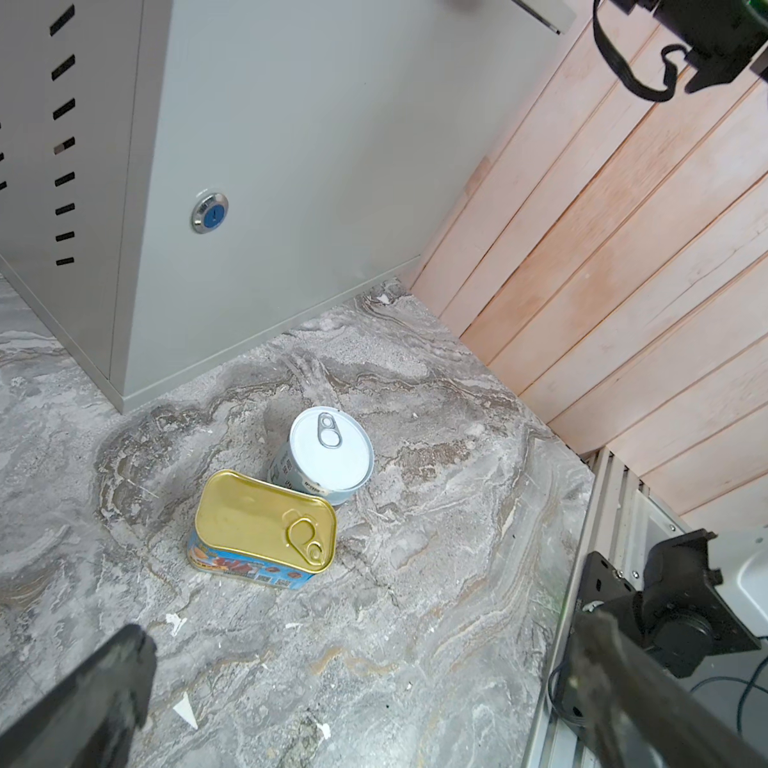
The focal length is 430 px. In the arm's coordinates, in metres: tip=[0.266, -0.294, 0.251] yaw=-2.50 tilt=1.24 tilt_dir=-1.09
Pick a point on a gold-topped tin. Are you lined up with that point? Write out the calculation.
Gold-topped tin: pixel (264, 529)
Spot straight below the gripper: (184, 756)
Offset right in the image ≈ 0.017 m
Offset up in the image ≈ 0.115 m
Image right, in the arm's axes = (cos(yaw), sin(yaw)) = (cos(-2.50), sin(-2.50)) = (-0.801, -0.598)
Image up, in the arm's axes = (-sin(yaw), cos(yaw)) = (0.598, -0.801)
Move = offset right * image right + offset up * image up = 0.017 * (-0.801, -0.598) + 0.115 * (0.598, -0.801) = (0.055, -0.102) m
New position = tip + move = (0.266, -0.294) + (0.055, -0.102) = (0.321, -0.396) m
Length of the move = sqrt(0.055^2 + (-0.102)^2) = 0.116 m
Lined up (within 0.02 m)? 0.116 >= 0.02, so no
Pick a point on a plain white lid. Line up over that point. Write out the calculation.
Plain white lid: pixel (336, 468)
Spot straight below the gripper: (184, 756)
Offset right in the image ≈ 0.065 m
Offset up in the image ≈ 0.169 m
Image right, in the arm's axes = (cos(yaw), sin(yaw)) = (cos(-2.50), sin(-2.50)) = (-0.801, -0.598)
Image up, in the arm's axes = (-sin(yaw), cos(yaw)) = (0.598, -0.801)
Move = offset right * image right + offset up * image up = 0.065 * (-0.801, -0.598) + 0.169 * (0.598, -0.801) = (0.049, -0.174) m
New position = tip + move = (0.266, -0.294) + (0.049, -0.174) = (0.315, -0.468) m
Length of the move = sqrt(0.049^2 + (-0.174)^2) = 0.181 m
Lined up before moving (within 0.02 m)? 0.181 >= 0.02, so no
